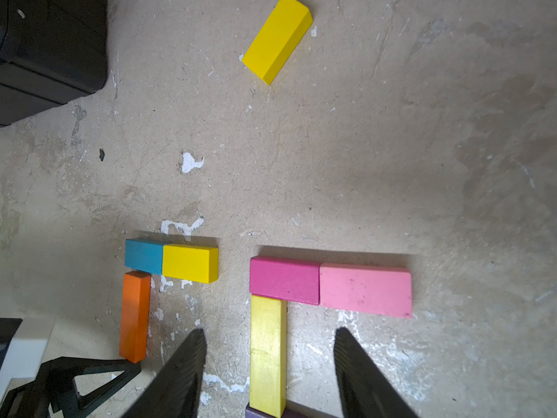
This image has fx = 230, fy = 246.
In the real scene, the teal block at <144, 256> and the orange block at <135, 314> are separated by 62 mm, point to point.
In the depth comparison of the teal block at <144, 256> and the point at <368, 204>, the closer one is the point at <368, 204>.
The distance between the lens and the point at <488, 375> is 157 mm.
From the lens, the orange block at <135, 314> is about 254 mm away.
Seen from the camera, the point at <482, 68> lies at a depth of 161 mm.
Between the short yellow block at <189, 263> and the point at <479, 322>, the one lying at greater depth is the short yellow block at <189, 263>.
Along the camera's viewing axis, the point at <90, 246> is 309 mm out.
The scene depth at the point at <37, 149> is 365 mm.
